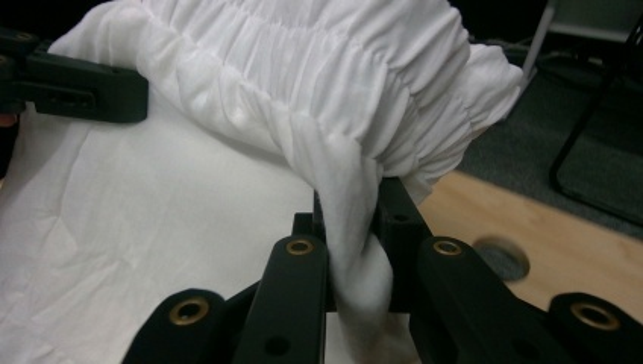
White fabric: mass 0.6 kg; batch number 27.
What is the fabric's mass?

0.6 kg

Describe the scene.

A black gripper in the foreground pinches a fold of white fabric with gathered, ruffled rows. Another black gripper or clamp touches the fabric at the left. Behind it are a light wooden surface with a dark round spot, a dark floor and some thin metal legs.

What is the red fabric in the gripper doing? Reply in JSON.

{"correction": "the fabric is white, not red", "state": "a fold of it is pinched between the jaws"}

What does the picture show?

It shows black robotic-looking jaws holding a piece of gathered white fabric near a light wooden surface.

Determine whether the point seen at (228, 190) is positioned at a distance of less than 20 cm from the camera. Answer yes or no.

Yes.

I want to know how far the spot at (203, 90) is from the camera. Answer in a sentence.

The z-distance from the camera to the spot at (203, 90) is 11.7 cm.

